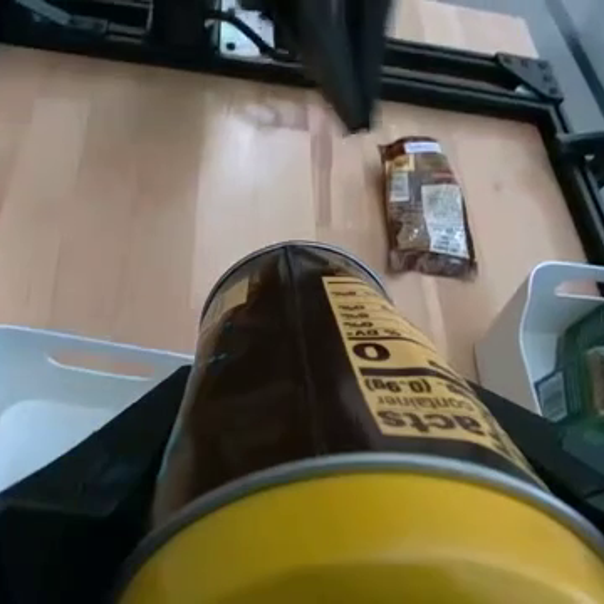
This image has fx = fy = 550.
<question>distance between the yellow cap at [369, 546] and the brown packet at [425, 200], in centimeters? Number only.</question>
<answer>43.3</answer>
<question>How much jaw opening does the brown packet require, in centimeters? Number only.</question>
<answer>6.4</answer>
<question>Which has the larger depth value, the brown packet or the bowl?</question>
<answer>brown packet</answer>
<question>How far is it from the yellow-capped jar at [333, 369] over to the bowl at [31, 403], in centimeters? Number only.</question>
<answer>29.7</answer>
